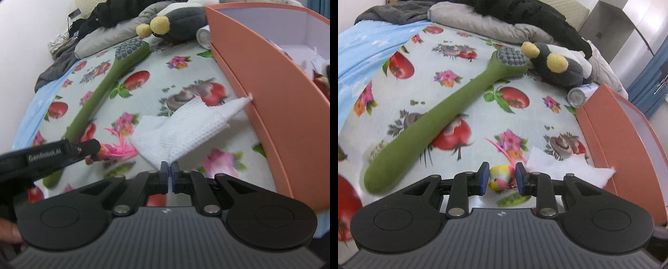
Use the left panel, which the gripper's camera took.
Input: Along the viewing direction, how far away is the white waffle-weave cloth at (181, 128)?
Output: The depth is 167 mm.
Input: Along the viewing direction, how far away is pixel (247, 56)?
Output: The depth is 145 mm.
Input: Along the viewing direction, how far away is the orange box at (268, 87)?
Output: The depth is 121 mm.
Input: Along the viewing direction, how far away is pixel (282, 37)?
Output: The depth is 249 mm.
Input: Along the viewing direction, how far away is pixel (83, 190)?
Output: The depth is 67 mm.
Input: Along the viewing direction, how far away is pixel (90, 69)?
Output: The depth is 465 mm.
